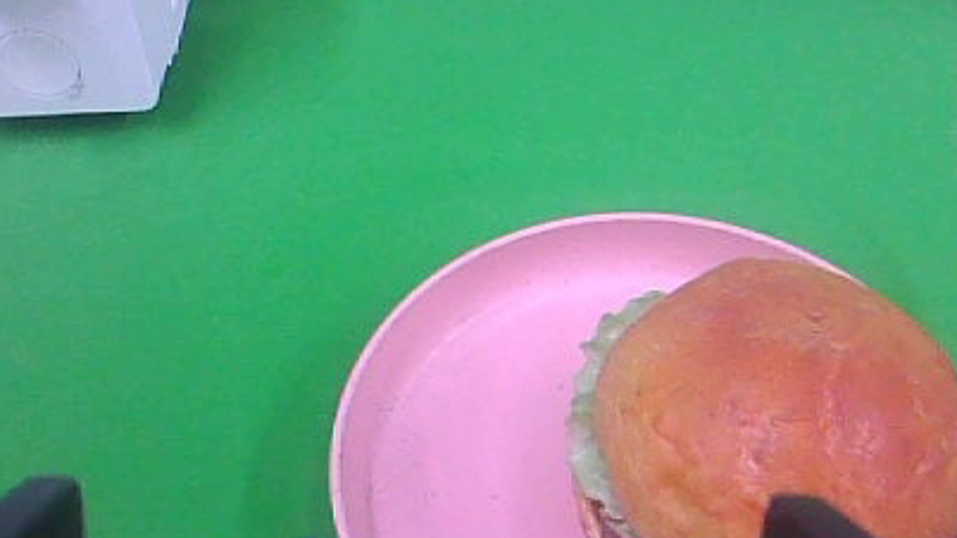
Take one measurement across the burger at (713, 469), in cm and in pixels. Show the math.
Actual size ≈ 11.6 cm
Edge pixels: (589, 537), (938, 347)
Apparent size = √((938 − 589)² + (537 − 347)²) = 397 px
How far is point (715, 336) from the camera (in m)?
0.327
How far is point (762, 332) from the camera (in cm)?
32.4
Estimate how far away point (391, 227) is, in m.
0.489
